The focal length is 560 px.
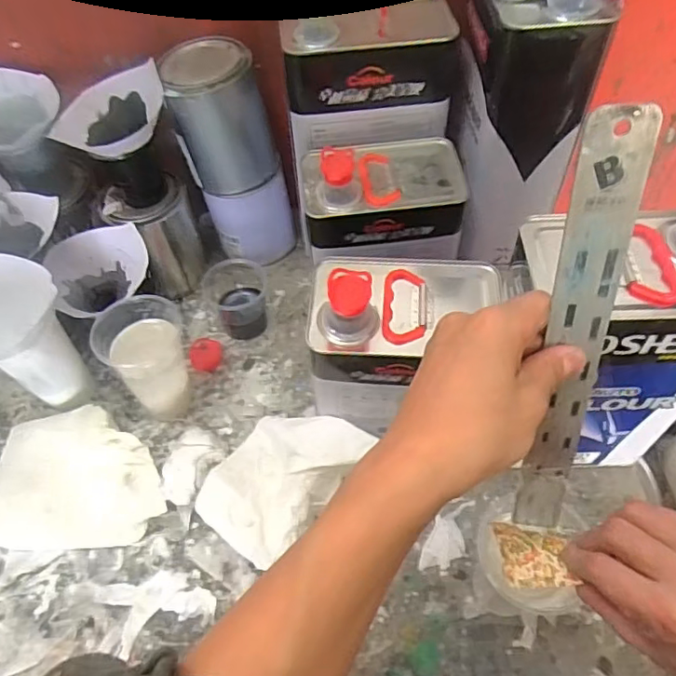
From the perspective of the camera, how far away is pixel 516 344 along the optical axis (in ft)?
0.898

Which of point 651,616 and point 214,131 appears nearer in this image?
point 651,616

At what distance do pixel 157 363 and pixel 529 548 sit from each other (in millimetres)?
382

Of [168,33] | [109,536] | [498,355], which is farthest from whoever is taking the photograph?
[168,33]

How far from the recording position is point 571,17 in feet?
1.624

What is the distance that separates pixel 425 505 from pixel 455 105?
0.525m

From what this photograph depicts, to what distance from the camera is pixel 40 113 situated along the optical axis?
0.651m

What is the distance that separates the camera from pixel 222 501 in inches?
21.50

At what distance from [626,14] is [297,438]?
0.522 m

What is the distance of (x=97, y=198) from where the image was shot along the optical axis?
0.690m

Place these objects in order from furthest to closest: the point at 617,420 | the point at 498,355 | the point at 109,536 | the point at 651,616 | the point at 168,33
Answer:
the point at 168,33 > the point at 109,536 > the point at 617,420 > the point at 651,616 > the point at 498,355

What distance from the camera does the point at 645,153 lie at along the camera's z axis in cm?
24.8

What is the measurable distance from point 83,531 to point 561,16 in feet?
2.176

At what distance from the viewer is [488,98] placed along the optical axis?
0.557 m

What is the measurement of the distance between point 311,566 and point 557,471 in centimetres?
21.1

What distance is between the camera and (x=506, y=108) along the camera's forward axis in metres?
0.549

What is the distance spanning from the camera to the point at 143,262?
649 millimetres

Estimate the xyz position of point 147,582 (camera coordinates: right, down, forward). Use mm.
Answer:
(-184, 236, 545)

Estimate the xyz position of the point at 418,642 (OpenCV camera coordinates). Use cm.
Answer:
(7.3, 27.7, 51.3)

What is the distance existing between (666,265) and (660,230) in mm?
37

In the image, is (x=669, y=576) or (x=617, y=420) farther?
(x=617, y=420)

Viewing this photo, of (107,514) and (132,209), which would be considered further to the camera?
(132,209)

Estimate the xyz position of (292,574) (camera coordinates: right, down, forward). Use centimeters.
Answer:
(-1.8, 9.5, 22.7)
